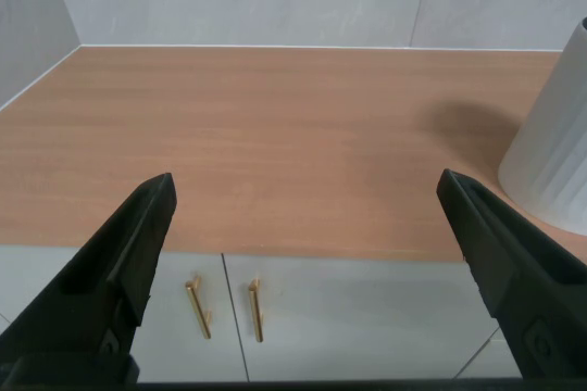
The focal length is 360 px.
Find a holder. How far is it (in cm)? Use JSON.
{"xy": [577, 141], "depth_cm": 36.9}
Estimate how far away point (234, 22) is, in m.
0.829
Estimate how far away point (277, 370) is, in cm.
75.1
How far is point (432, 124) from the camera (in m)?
0.619
